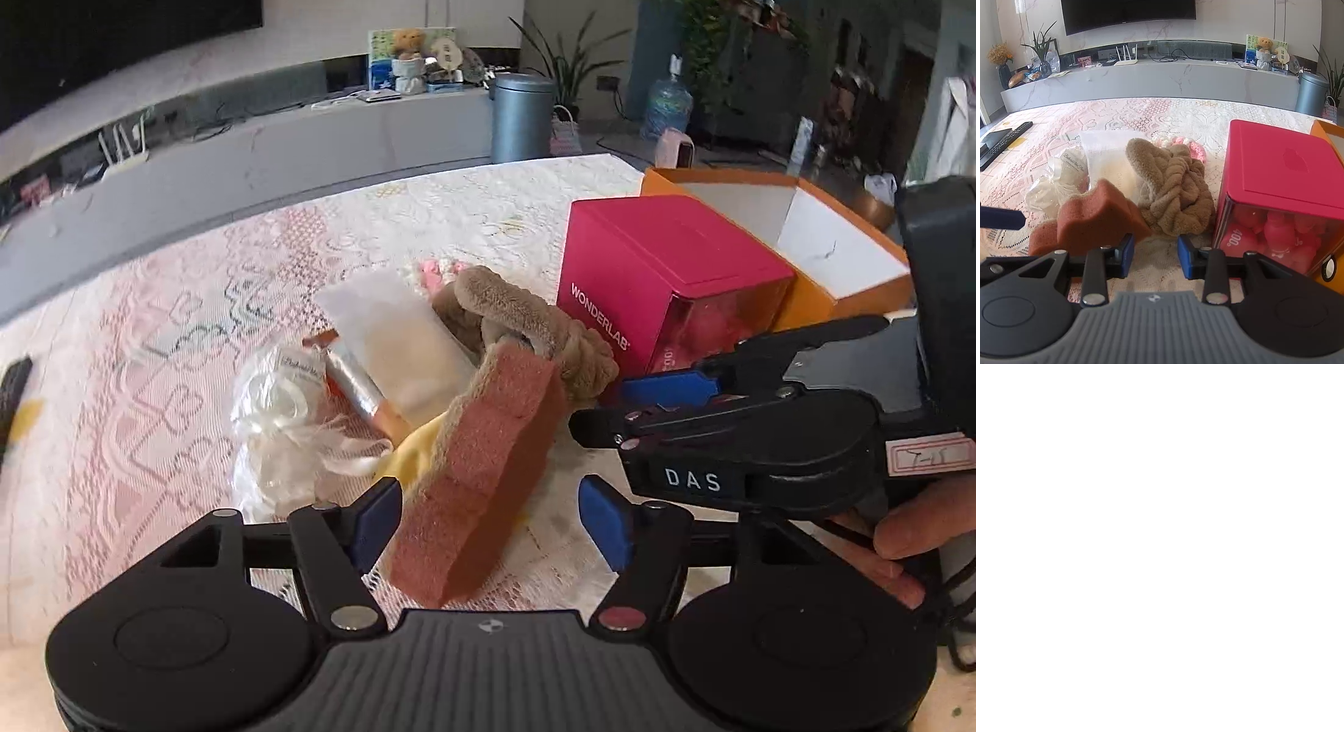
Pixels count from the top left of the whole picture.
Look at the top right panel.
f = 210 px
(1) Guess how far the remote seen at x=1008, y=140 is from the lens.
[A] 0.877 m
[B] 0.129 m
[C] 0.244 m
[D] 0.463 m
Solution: D
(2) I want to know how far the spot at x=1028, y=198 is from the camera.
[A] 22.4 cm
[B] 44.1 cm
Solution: A
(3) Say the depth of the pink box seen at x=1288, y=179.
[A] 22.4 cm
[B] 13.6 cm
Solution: B
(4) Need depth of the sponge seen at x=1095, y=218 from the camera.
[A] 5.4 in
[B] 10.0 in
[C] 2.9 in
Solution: A
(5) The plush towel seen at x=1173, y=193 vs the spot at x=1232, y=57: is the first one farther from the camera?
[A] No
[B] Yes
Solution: A
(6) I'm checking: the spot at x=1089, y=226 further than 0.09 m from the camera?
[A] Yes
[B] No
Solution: A
